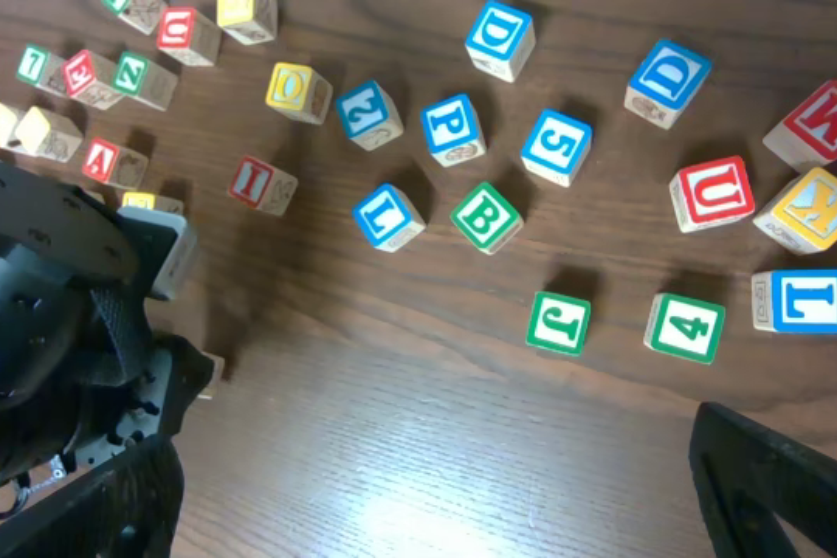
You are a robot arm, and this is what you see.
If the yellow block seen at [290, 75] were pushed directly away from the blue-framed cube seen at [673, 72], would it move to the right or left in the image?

Left.

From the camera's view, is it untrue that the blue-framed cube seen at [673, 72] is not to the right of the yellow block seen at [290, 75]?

Yes.

